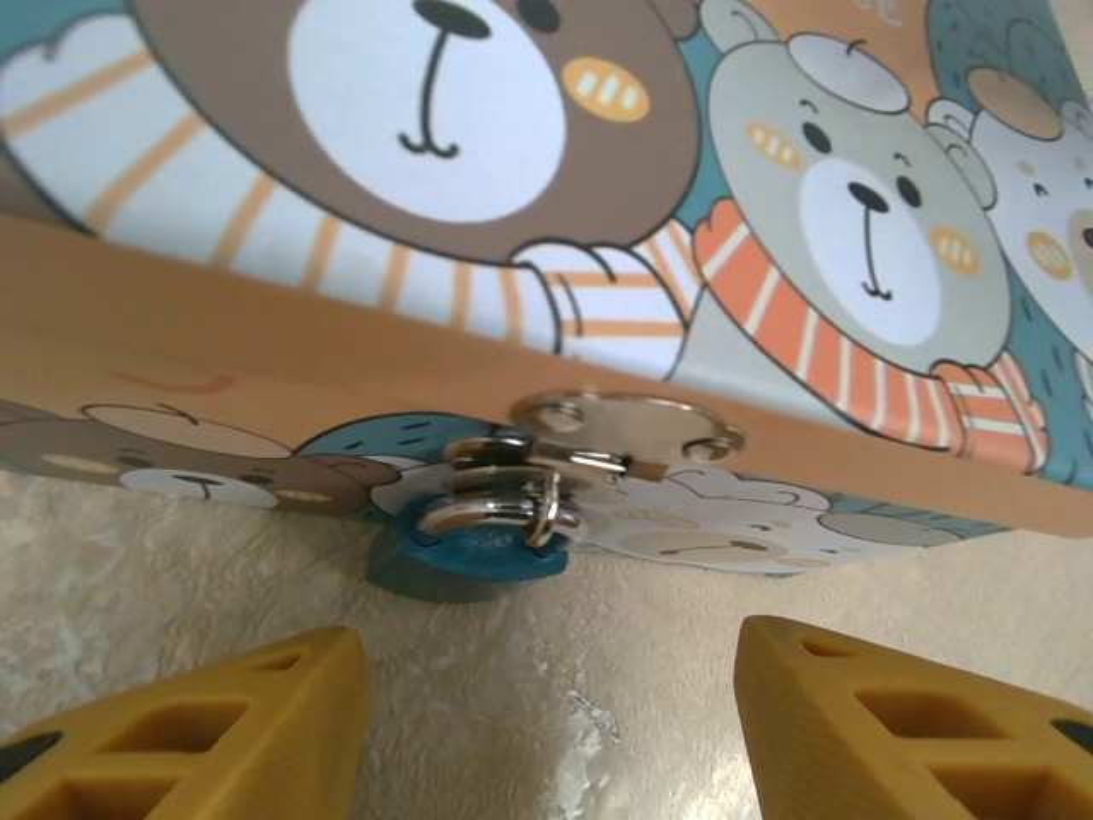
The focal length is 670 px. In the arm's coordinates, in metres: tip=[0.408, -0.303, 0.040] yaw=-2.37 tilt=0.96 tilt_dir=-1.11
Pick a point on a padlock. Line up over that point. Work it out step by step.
Padlock: pixel (456, 561)
Going straight down, the gripper lands at: (495, 659)
Offset right in the picture ~ -0.015 m
Offset up in the picture ~ 0.010 m
Picture right, in the arm's axes = (cos(yaw), sin(yaw)) = (cos(-2.37), sin(-2.37)) = (-0.717, -0.697)
Picture up, in the arm's axes = (-sin(yaw), cos(yaw)) = (0.697, -0.717)
Move = offset right * picture right + offset up * picture up = -0.015 * (-0.717, -0.697) + 0.010 * (0.697, -0.717) = (0.018, 0.003) m
Goal = tip + move = (0.408, -0.303) + (0.018, 0.003) = (0.426, -0.300) m
Length of the move = sqrt(0.018**2 + 0.003**2) = 0.018 m
Lined up before moving (within 0.02 m)? 0.018 < 0.02, so yes
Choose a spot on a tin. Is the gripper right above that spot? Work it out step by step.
Tin: pixel (820, 222)
Going straight down, the gripper lands at: (495, 659)
Offset right in the picture ~ 0.006 m
Offset up in the picture ~ 0.036 m
Picture right, in the arm's axes = (cos(yaw), sin(yaw)) = (cos(-2.37), sin(-2.37)) = (-0.717, -0.697)
Picture up, in the arm's axes = (-sin(yaw), cos(yaw)) = (0.697, -0.717)
Move = offset right * picture right + offset up * picture up = 0.006 * (-0.717, -0.697) + 0.036 * (0.697, -0.717) = (0.021, -0.030) m
Goal = tip + move = (0.408, -0.303) + (0.021, -0.030) = (0.429, -0.333) m
Length of the move = sqrt(0.021**2 + (-0.030)**2) = 0.037 m
Lined up (within 0.02 m)? 0.037 >= 0.02, so no
